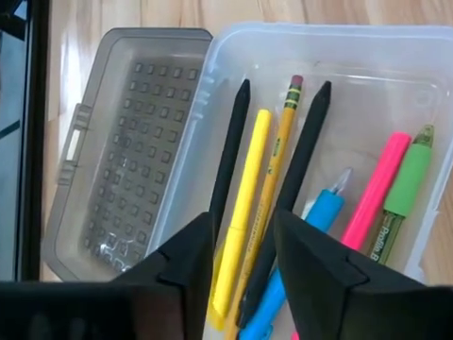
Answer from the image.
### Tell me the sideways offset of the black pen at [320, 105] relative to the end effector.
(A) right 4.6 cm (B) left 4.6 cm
(A) right 4.6 cm

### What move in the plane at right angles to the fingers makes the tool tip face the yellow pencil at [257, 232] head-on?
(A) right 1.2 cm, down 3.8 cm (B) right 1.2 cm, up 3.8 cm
(A) right 1.2 cm, down 3.8 cm

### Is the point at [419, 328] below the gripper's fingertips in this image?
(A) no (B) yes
(B) yes

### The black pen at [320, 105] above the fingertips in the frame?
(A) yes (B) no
(A) yes

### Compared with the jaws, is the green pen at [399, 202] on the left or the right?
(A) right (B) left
(A) right

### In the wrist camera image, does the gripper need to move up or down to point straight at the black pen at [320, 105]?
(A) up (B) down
(A) up

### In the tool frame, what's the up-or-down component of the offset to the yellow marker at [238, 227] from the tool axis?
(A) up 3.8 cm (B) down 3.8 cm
(B) down 3.8 cm

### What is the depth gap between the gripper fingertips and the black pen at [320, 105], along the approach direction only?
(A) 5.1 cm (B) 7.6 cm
(B) 7.6 cm

